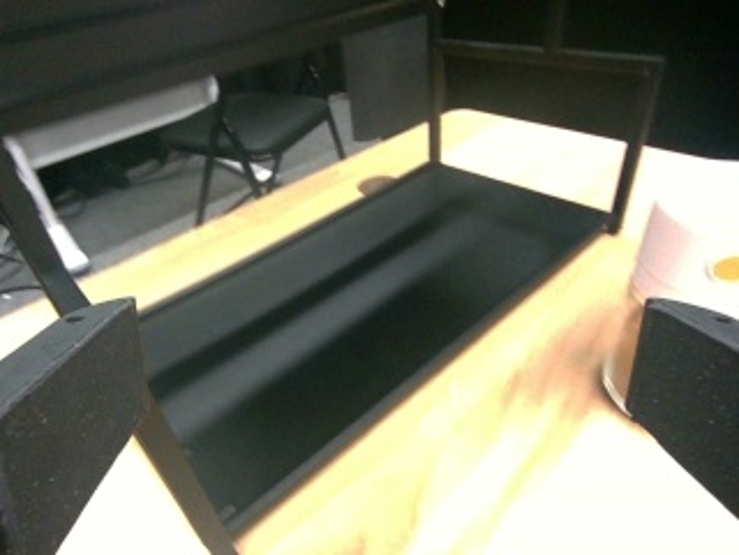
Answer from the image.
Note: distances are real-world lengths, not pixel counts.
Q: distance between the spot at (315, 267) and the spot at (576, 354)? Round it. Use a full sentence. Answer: The direct distance between the spot at (315, 267) and the spot at (576, 354) works out to 8 inches.
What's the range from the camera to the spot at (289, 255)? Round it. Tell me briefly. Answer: The depth of the spot at (289, 255) is 16 inches.
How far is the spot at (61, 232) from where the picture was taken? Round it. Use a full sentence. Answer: Looking through the camera, the spot at (61, 232) is about 68 inches away.
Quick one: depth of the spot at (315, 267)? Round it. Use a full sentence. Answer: From the lens, the spot at (315, 267) is about 16 inches away.
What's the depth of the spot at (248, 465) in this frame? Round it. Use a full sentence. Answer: The camera sees the spot at (248, 465) at a depth of 10 inches.
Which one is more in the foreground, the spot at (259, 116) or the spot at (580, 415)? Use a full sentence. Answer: Of the spot at (580, 415) and the spot at (259, 116), the one nearer the lens is the spot at (580, 415).
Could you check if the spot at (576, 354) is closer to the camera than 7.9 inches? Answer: No.
